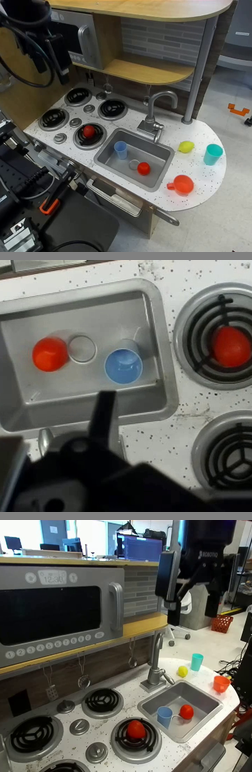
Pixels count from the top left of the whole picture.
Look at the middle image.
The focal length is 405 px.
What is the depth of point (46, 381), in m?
0.57
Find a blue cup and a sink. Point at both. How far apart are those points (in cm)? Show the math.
Blue cup: pixel (124, 365), depth ≈ 49.9 cm
Sink: pixel (162, 342), depth ≈ 49.4 cm
Difference in the image plane ≈ 5.5 cm
Depth difference = 49.9 − 49.4 = 0.5 cm
Distance = √(difference in the image plane² + depth difference²) = √(5.5² + 0.5²) = 5.5 cm
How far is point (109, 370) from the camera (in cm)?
50.5
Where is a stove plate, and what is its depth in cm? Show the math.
Location: (189, 319)
Opposite edges: (206, 288), (251, 384)
Span in the image = √((251 − 206)² + (384 − 288)²) = 106 px
Actual span ≈ 12.8 cm
Distance = focal length × actual span ÷ span in the image = 405 × 12.8 ÷ 106 = 48.9 cm
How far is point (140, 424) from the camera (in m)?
0.53
